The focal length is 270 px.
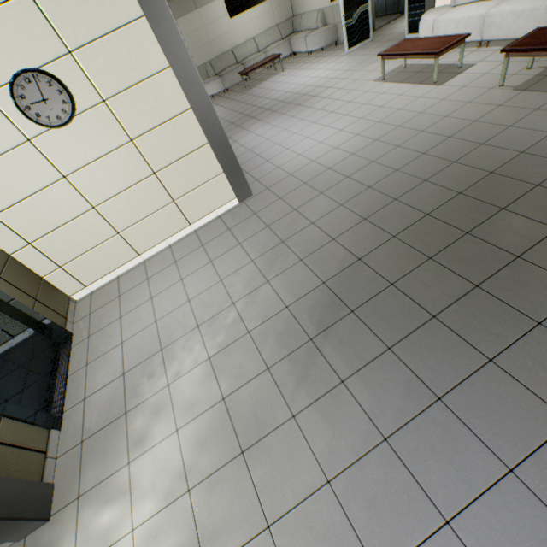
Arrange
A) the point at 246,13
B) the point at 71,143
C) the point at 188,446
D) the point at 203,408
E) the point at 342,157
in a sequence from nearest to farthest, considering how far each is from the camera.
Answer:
the point at 188,446
the point at 203,408
the point at 71,143
the point at 342,157
the point at 246,13

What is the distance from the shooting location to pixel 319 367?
2.48m

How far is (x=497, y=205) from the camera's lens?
300cm

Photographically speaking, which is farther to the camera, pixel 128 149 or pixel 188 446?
pixel 128 149

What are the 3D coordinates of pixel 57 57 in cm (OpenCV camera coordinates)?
(-239, -239, 303)

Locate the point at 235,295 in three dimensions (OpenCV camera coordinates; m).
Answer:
(-0.48, 0.27, 3.43)

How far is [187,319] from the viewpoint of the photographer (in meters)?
3.44

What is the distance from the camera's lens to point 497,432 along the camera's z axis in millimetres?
1797

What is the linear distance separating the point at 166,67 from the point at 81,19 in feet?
2.92

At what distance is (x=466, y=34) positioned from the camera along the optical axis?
5.16m

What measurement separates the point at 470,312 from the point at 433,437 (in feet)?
3.58

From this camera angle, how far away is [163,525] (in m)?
2.08

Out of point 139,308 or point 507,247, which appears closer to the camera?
point 507,247

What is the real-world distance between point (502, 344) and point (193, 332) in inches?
117

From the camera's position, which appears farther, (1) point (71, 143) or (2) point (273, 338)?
(1) point (71, 143)

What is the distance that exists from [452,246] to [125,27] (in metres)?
4.37

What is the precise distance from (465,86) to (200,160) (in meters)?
4.95

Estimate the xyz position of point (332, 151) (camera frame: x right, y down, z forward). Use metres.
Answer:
(1.09, -2.24, 5.02)

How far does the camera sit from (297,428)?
221 centimetres

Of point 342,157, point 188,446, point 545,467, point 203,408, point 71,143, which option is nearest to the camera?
point 545,467

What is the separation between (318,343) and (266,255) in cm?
154

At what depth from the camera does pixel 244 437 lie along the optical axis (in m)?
2.30

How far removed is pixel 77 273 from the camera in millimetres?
4391
